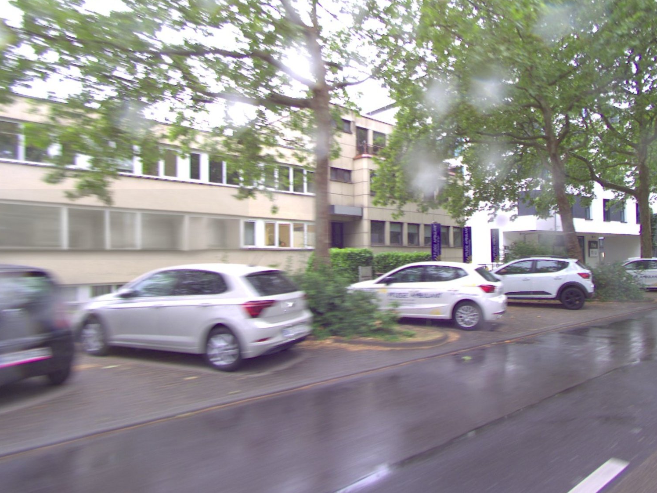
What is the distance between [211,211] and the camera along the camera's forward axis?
65.4ft

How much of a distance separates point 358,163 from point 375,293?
16.1m

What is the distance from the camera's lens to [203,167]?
1986cm

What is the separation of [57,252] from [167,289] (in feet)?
39.3

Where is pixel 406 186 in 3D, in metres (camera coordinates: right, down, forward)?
(2.76, -2.06, 15.27)

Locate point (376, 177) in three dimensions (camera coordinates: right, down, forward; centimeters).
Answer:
(179, -244, 1606)

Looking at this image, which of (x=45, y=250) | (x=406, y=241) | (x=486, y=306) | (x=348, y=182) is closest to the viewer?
(x=486, y=306)

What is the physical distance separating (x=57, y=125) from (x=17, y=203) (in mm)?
9156

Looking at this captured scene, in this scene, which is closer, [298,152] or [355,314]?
[355,314]

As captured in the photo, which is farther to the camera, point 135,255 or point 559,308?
point 135,255

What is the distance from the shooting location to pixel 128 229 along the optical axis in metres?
18.9

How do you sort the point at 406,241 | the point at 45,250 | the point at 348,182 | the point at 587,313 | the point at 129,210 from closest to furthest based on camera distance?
the point at 587,313, the point at 45,250, the point at 129,210, the point at 348,182, the point at 406,241

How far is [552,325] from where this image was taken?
9557 millimetres

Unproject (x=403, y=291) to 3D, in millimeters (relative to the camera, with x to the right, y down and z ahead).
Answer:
(1745, 1010, 9976)

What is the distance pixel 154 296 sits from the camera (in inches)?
265

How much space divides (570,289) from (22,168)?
60.6 feet

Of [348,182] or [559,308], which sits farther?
[348,182]

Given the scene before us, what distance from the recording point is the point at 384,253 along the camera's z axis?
942 inches

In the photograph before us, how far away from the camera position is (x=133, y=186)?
17.9m

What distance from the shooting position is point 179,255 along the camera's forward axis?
62.2ft

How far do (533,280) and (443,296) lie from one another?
525 centimetres

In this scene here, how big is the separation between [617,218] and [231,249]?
38702mm

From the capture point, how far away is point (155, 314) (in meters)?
6.63
